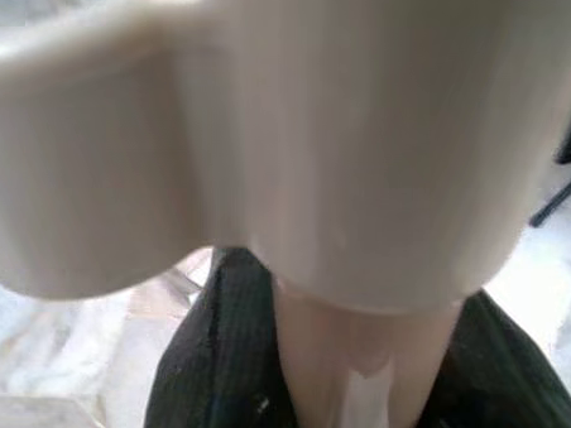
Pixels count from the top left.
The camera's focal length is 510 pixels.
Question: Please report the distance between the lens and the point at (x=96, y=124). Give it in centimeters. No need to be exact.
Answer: ~6 cm

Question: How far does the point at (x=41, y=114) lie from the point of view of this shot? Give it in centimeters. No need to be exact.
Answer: ~5 cm

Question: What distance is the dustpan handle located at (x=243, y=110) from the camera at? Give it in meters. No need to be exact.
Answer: ~0.06 m

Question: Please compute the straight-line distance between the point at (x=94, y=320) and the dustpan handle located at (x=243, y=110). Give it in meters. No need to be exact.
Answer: ~0.93 m

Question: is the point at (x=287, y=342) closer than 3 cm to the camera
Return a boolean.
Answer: False

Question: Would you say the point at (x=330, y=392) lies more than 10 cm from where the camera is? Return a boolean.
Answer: False

